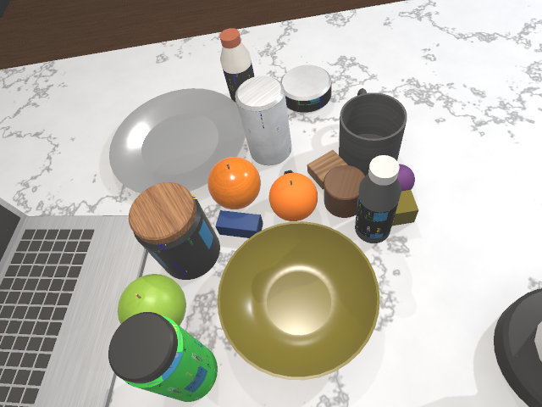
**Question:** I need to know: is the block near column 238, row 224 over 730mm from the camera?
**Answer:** No.

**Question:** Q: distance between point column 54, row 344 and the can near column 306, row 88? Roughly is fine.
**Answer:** About 506mm.

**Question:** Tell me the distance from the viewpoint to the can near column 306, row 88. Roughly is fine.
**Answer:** Roughly 622mm from the viewpoint.

